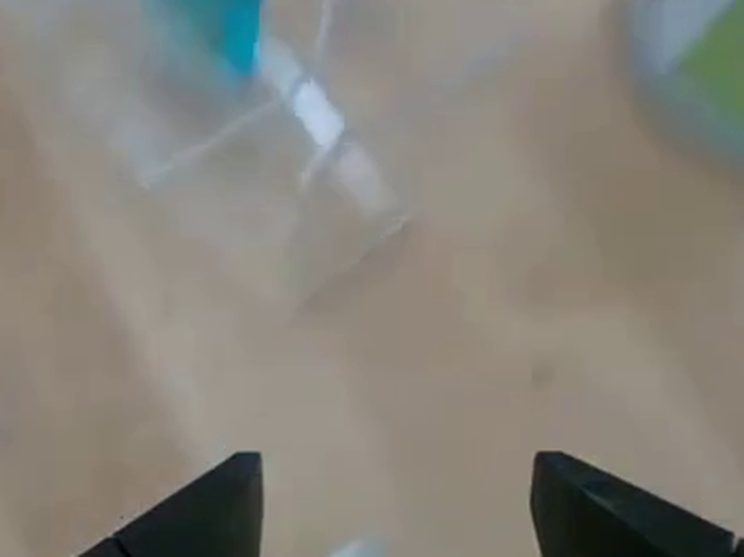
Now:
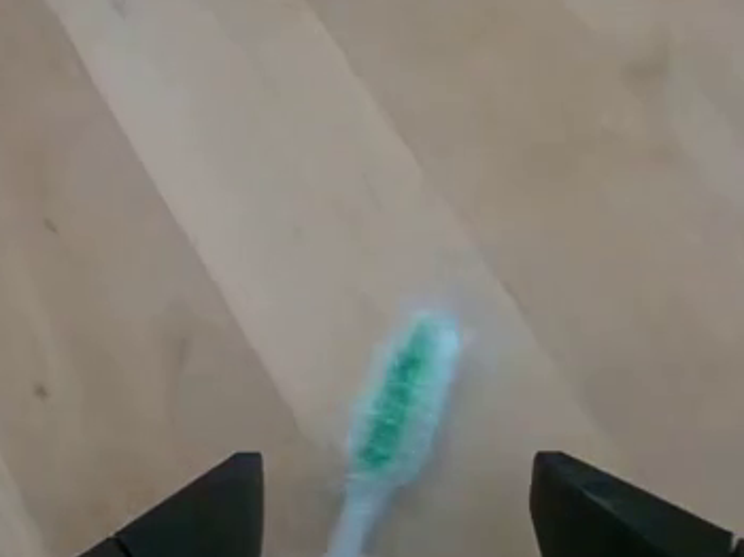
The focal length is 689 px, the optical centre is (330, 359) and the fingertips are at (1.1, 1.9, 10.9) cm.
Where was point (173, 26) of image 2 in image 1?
[214, 329]
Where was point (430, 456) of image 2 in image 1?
out of view
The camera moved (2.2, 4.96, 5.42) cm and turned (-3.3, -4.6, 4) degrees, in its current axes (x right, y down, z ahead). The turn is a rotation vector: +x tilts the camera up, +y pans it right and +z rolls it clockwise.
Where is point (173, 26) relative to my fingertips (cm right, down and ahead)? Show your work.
Same point in image 1: (214, 329)
Lens distortion: small
Corrected for the turn = (214, 329) rotated by (3.3, 4.6, -4) degrees = (267, 296)
Shift in y = 296 - 26 = 270 px
Pixels from centre = 296 - 359 = -63 px
Depth = (focal length × move down - pixels from centre × move ahead) / shift = (689 × 4.96 - (-63) × 5.42) / 270 = (3417.44 - (-341.46)) / 270 = 3758.9 / 270 = 13.9 cm
Right of the camera = (x - centre x) × depth / focal length = (173 - 330) × 13.9 / 689 = -3.2 cm
Down from the camera = (y - centre y) × depth / focal length = (26 - 359) × 13.9 / 689 = -6.7 cm
Offset = (right, down, depth) - fingertips = (-3.2, -6.7, 13.9) - (1.1, 1.9, 10.9) = (-4.3, -8.6, 3.0) cm
If I closed now, would that point be between the fingertips? no
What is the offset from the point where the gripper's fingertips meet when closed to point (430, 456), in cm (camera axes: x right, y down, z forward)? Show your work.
Same point in image 1: out of view, so can't triangulate
Depth ≈ 12.1 cm
Right of the camera = (x - centre x) × depth / focal length = (430 - 330) × 12.1 / 689 = 1.8 cm
Down from the camera = (y - centre y) × depth / focal length = (456 - 359) × 12.1 / 689 = 1.7 cm
Offset = (right, down, depth) - fingertips = (1.8, 1.7, 12.1) - (1.1, 1.9, 10.9) = (0.7, -0.2, 1.2) cm
If I closed now, would that point be between the fingertips? maybe
